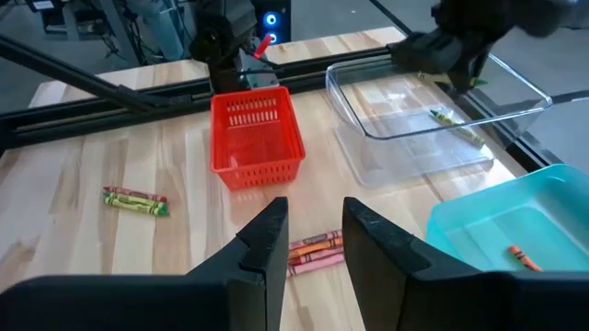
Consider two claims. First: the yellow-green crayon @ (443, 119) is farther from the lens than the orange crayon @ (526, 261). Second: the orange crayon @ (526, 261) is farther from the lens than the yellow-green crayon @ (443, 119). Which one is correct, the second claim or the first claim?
The first claim
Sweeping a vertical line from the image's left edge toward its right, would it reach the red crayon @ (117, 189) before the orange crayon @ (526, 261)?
Yes
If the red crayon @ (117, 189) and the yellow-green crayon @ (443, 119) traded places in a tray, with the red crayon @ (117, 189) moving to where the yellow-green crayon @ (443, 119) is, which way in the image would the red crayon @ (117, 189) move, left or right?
Right
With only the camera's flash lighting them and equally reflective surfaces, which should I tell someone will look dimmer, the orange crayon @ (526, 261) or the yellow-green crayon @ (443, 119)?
The yellow-green crayon
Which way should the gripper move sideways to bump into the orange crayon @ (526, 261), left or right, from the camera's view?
Right
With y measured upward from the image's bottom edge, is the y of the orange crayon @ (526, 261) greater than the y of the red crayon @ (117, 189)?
No
